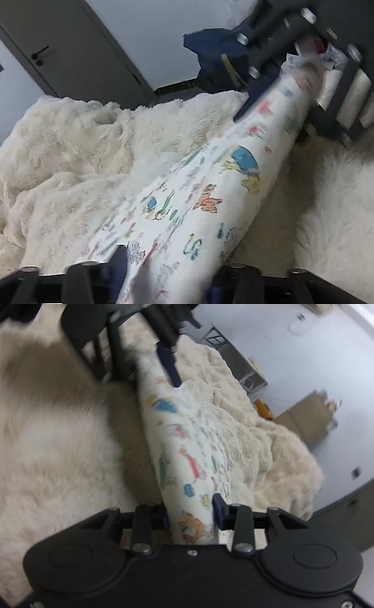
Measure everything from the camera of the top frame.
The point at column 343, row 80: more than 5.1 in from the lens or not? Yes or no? yes
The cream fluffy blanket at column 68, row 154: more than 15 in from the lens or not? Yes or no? yes
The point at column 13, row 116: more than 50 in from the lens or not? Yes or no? yes
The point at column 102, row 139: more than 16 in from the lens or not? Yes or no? yes
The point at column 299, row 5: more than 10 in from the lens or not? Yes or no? no
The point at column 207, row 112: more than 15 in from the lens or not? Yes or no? yes
